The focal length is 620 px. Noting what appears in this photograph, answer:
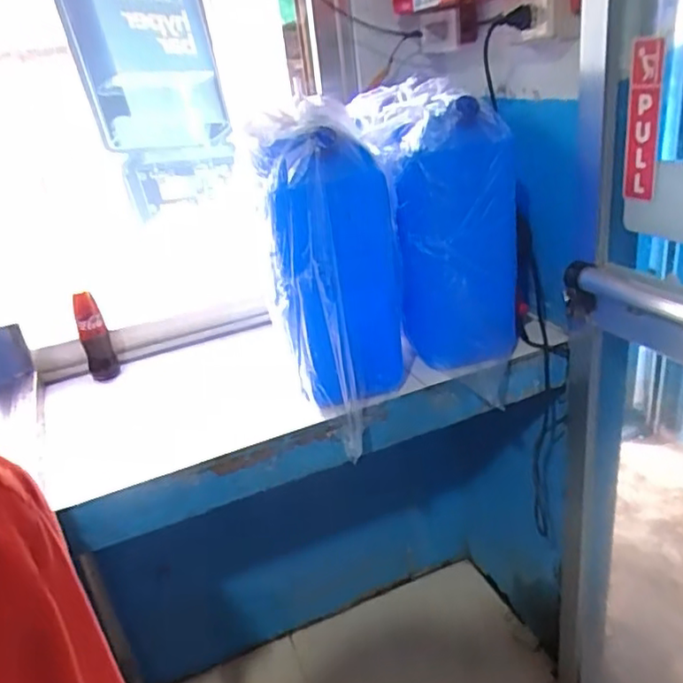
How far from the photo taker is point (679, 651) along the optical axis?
1513mm

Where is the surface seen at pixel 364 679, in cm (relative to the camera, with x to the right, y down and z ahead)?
(5.4, 80.1, 147.0)

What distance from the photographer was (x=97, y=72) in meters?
1.075

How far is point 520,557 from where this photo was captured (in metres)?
1.452

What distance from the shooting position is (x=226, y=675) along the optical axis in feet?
4.737

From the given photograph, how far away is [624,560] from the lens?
1.695m

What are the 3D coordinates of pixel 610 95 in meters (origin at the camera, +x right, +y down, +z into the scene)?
(0.384, -0.350, 0.883)

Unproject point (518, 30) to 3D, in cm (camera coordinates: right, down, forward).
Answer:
(25.6, -45.1, 89.8)

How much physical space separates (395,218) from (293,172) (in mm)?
184

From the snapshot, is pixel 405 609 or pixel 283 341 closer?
pixel 283 341

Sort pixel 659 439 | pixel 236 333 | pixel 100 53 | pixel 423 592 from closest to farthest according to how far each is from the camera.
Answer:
pixel 100 53 < pixel 236 333 < pixel 423 592 < pixel 659 439

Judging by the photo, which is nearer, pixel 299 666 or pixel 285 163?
pixel 285 163

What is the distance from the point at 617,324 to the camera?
917 millimetres

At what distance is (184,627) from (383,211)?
3.868 ft

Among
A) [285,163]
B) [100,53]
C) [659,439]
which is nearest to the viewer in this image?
[285,163]

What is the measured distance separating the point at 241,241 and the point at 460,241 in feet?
1.739

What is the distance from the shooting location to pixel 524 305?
1114mm

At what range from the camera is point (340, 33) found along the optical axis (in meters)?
1.088

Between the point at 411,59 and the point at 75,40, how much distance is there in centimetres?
59.1

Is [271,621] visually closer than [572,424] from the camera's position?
No

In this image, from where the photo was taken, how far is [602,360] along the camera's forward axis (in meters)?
1.020

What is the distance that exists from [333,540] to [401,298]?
782mm

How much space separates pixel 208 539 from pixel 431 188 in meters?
1.050
